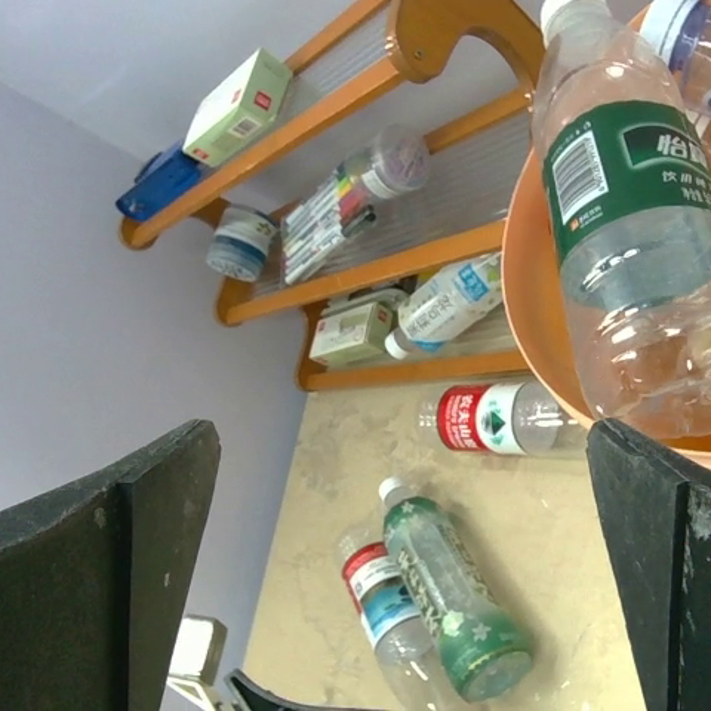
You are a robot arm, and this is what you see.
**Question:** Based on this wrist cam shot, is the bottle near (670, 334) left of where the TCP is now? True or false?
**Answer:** False

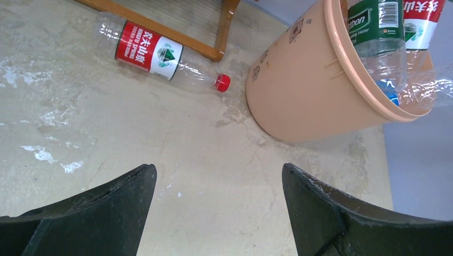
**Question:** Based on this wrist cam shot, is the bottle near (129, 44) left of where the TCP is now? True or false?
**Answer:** True

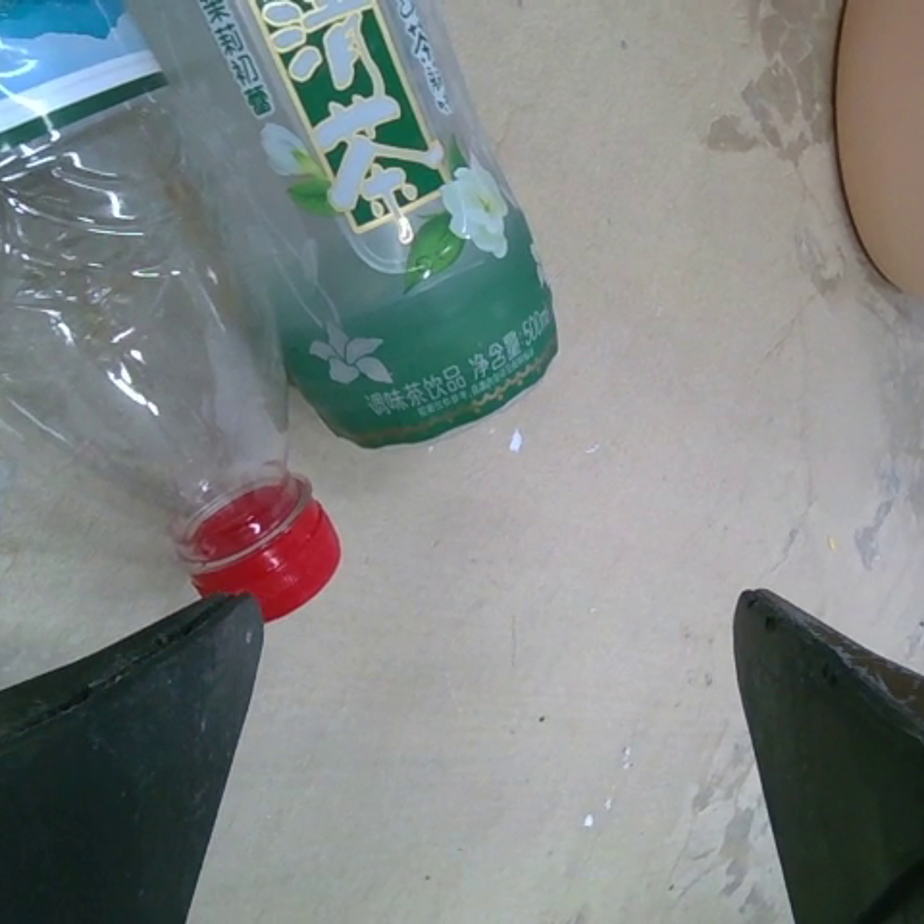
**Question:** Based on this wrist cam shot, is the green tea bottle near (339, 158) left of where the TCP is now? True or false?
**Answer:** True

